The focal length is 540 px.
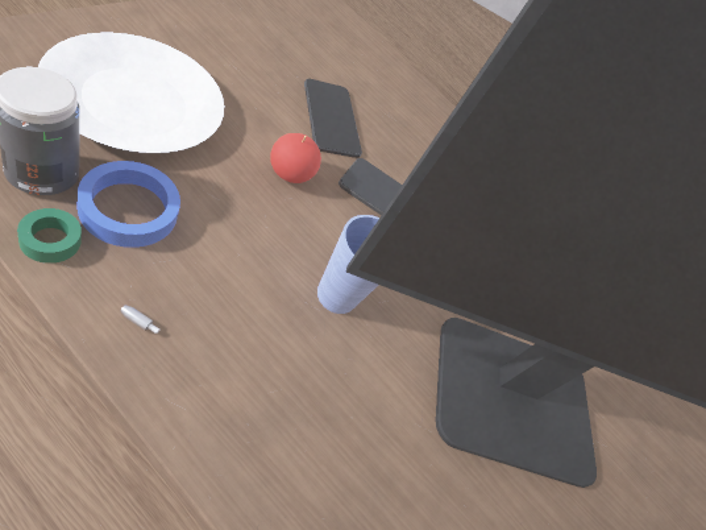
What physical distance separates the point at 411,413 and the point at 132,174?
0.415 meters

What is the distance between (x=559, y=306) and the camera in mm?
505

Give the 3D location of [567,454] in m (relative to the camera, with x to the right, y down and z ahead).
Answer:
(0.258, 0.227, 0.642)

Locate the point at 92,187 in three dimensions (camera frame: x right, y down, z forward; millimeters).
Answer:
(-276, -82, 581)

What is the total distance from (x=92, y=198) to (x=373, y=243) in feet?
1.081

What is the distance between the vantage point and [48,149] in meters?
0.525

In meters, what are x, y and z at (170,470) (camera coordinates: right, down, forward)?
(-0.159, 0.179, 0.482)

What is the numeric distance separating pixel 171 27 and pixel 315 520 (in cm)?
70.9

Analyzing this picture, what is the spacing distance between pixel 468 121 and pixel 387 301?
1.141ft

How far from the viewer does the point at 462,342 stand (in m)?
0.676

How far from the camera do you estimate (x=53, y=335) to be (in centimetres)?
52.4

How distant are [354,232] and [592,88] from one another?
316mm

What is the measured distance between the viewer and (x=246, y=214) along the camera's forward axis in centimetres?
67.0

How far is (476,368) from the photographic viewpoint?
2.169 feet

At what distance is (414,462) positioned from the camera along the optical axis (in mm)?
573

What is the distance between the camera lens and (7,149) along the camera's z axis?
0.527m

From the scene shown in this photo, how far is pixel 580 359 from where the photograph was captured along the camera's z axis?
1.869 feet
